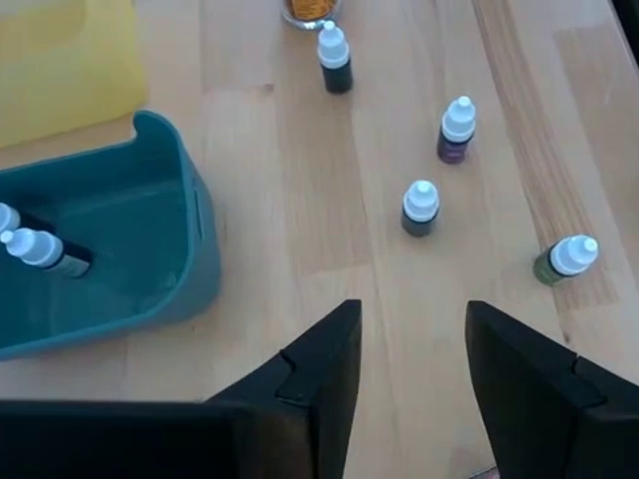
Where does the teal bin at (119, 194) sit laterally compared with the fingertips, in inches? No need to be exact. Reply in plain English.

Measured sideways from the fingers, the position of the teal bin at (119, 194) is 6 inches left.

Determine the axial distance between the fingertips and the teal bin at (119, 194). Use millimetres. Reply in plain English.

Along where the gripper points, the separation between its tips and the teal bin at (119, 194) is 154 millimetres.

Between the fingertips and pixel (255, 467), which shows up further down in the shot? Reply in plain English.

Pixel (255, 467) is further down in the shot.

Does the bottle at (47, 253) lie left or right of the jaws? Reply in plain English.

To grasp the bottle at (47, 253), the jaws have to slide left.

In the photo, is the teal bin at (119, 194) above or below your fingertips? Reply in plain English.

The teal bin at (119, 194) appears above the fingertips in the photo.

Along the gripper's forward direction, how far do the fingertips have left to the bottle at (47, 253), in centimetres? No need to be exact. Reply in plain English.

Only counting the approach direction, the bottle at (47, 253) is forward of the fingertip plane by 10 centimetres.

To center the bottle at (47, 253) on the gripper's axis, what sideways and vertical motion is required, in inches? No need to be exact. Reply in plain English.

Aligning the claw with the bottle at (47, 253) in the end effector's frame takes 7 inches left and 1 inch down.

